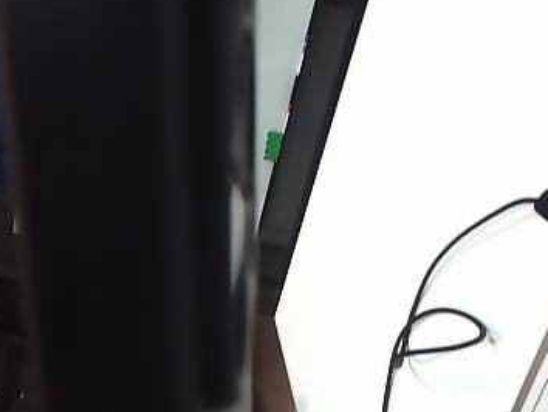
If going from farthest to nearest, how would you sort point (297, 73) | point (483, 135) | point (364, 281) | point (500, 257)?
point (297, 73) → point (364, 281) → point (483, 135) → point (500, 257)

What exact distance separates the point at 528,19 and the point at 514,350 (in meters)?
0.193

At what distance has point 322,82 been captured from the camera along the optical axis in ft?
8.969

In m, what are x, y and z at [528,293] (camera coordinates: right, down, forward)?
(0.128, 0.044, 0.352)

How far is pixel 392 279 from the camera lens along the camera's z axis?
1.729 feet

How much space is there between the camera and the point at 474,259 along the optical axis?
0.414 meters

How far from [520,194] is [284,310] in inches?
19.42

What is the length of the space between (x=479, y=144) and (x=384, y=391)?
187mm

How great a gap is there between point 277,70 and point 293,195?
500 mm

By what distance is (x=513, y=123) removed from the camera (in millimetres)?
404

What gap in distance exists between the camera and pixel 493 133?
16.79 inches

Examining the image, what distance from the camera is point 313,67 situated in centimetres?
271.4

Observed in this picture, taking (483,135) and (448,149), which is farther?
(448,149)

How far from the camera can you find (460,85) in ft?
1.599

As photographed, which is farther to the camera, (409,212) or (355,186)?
(355,186)

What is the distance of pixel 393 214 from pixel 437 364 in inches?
6.09

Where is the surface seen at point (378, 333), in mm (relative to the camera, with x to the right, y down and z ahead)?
(80, 97, 532)

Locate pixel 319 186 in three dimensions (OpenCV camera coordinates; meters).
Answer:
(0.052, -0.022, 0.797)

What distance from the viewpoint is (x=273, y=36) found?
2664 millimetres

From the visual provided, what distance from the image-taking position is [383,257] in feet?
1.820

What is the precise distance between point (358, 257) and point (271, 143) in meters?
2.176

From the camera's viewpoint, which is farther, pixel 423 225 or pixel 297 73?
pixel 297 73

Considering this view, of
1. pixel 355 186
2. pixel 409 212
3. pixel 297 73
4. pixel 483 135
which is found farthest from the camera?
pixel 297 73
